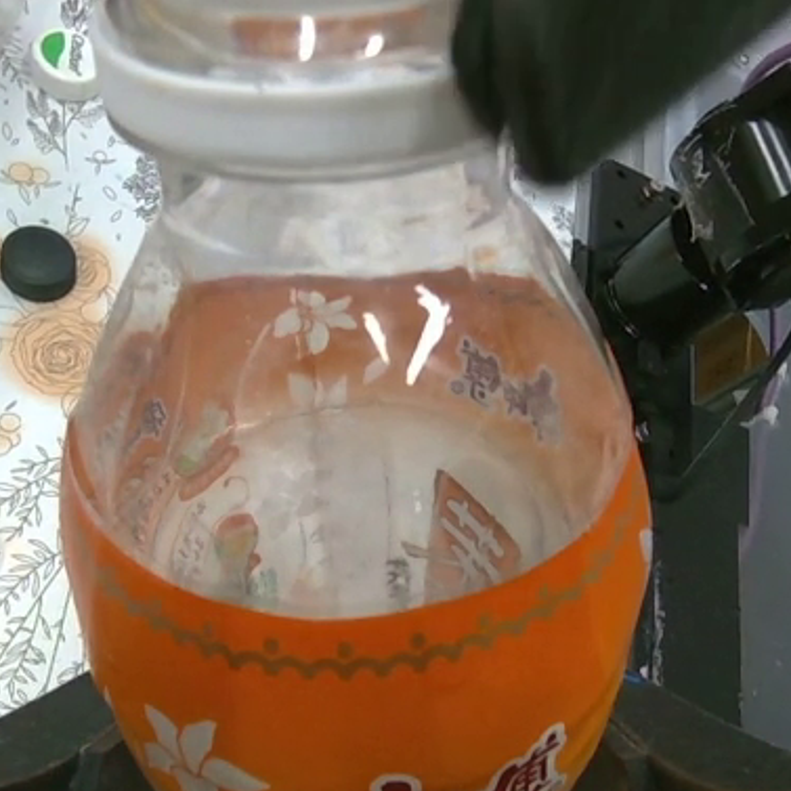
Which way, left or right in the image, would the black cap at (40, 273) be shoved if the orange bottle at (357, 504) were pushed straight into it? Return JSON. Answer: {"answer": "left"}
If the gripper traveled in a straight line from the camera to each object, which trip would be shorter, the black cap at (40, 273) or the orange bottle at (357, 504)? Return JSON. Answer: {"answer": "the orange bottle"}
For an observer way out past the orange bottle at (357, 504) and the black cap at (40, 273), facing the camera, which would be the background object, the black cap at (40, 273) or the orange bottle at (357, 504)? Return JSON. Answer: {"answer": "the orange bottle"}
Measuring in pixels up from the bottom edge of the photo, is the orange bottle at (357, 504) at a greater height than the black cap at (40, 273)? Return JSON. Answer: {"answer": "no"}
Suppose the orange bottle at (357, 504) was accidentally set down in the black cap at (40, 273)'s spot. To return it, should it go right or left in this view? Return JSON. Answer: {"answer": "right"}
